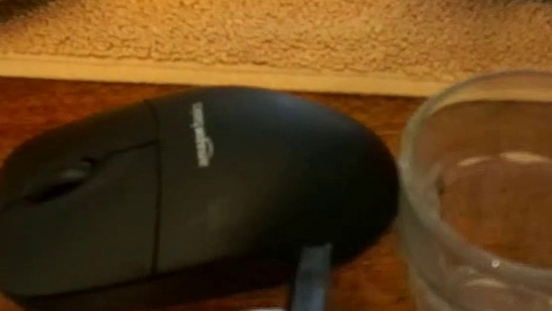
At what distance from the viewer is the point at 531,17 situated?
0.246 m

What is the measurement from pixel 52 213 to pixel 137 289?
0.093 ft

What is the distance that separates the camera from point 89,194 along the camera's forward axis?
0.179 meters

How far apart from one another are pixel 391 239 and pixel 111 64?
115mm

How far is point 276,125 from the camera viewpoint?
7.24 inches

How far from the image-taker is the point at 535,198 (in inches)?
6.90

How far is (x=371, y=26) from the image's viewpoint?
24.8cm

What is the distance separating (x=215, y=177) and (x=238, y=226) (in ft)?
0.042

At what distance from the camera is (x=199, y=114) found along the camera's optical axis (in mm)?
185

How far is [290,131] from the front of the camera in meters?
0.184

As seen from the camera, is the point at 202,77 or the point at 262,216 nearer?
the point at 262,216

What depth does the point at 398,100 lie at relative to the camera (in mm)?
232

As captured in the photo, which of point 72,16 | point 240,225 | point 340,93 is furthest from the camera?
point 72,16

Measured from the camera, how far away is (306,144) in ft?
0.599

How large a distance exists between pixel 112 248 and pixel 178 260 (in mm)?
16

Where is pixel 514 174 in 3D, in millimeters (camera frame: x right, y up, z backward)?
(59, -5, -175)

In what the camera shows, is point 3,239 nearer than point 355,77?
Yes

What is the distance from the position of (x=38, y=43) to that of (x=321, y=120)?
0.116m

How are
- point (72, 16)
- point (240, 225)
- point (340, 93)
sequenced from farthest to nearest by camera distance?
1. point (72, 16)
2. point (340, 93)
3. point (240, 225)

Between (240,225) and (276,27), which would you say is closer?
(240,225)

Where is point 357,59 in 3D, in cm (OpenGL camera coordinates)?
(2.7, 3.1, -23.8)

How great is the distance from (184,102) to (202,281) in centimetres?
4.6

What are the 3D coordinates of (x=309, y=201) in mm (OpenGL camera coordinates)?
(8, -11, -178)
